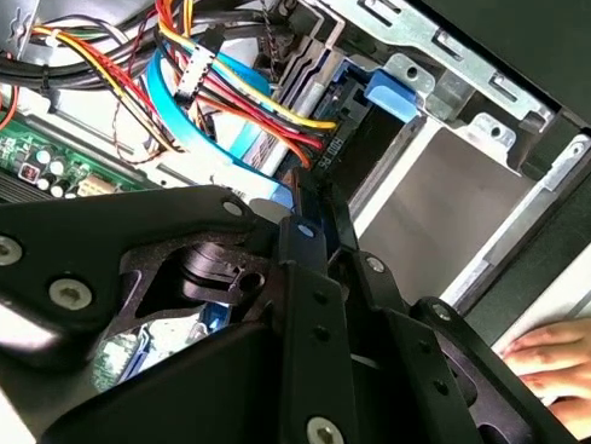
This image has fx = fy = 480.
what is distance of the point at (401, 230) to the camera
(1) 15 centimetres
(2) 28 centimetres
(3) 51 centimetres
2
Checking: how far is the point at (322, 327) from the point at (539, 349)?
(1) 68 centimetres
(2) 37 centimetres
2
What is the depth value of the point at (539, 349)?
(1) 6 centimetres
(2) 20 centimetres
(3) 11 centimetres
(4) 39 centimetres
4
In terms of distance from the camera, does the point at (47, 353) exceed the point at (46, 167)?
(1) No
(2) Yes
1
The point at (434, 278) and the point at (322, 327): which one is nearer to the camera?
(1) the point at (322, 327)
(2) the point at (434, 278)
1
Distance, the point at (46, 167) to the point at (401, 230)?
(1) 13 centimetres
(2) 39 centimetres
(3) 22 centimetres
3
